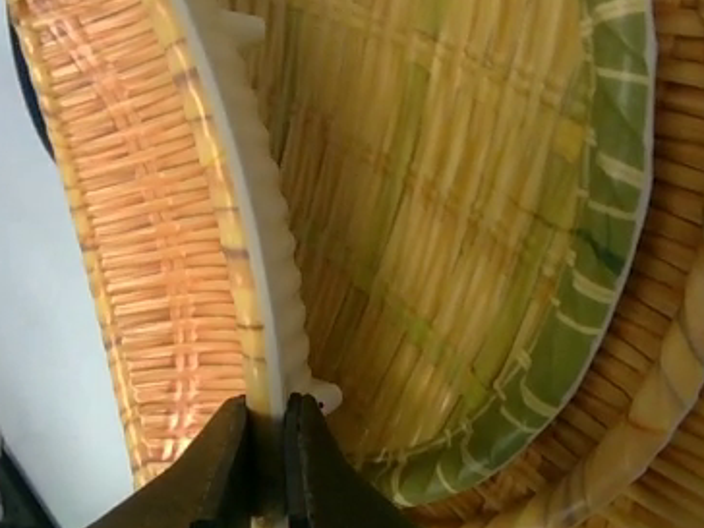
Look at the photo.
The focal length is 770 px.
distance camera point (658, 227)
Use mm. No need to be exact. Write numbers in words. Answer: One hundred thirty-two millimetres.
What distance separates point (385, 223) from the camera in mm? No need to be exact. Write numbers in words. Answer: One hundred eighty-one millimetres.
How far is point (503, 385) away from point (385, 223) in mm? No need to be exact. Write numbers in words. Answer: Fifty-one millimetres.
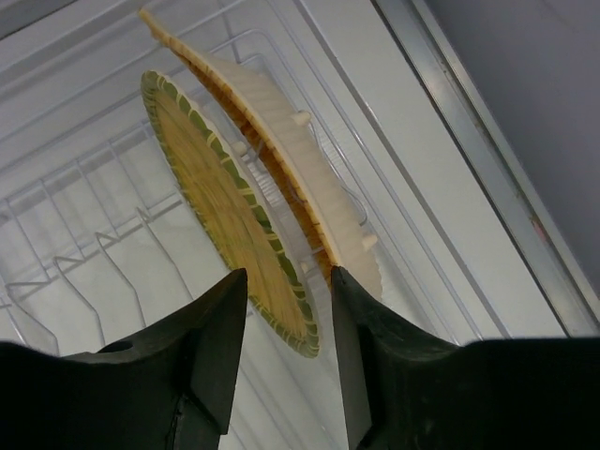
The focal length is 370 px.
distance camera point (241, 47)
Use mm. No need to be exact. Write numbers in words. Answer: Three hundred twenty-nine millimetres.
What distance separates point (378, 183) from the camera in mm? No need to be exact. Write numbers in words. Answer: Three hundred twenty-five millimetres.
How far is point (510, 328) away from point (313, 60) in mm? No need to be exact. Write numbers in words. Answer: Two hundred ninety-four millimetres.
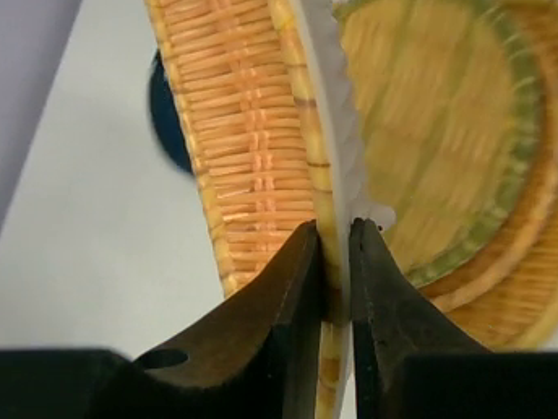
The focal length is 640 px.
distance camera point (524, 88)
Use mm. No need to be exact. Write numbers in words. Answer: Two hundred ninety-six millimetres.
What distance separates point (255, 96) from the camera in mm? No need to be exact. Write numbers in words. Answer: One hundred seventy-eight millimetres.
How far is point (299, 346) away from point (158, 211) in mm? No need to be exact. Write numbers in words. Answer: Four hundred ninety-five millimetres.
